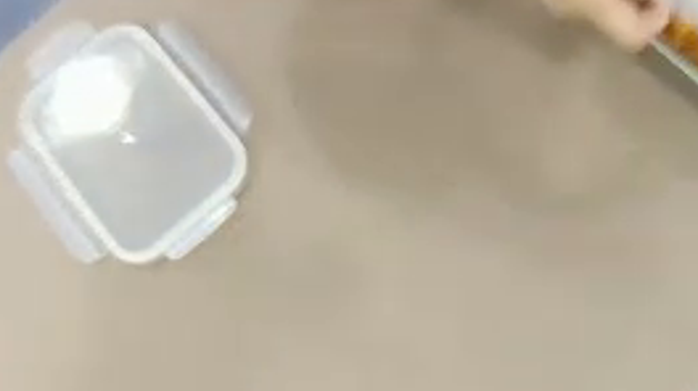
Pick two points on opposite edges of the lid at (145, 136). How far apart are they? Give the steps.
True size: about 13.9 cm
Edges: (66, 206), (197, 91)
Size in the image = sqrt((197 - 66)^2 + (206 - 91)^2) = 174 px
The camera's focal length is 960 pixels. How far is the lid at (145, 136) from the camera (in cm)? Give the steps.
Depth = focal length * true size / size in the image = 960 * 13.9 / 174 = 76.7 cm
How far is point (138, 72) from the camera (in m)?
0.743
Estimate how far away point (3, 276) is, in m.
0.706
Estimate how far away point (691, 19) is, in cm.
67.3
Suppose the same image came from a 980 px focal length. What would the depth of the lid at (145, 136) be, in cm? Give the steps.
Depth = focal length * true size / size in the image = 980 * 13.9 / 174 = 78.3 cm
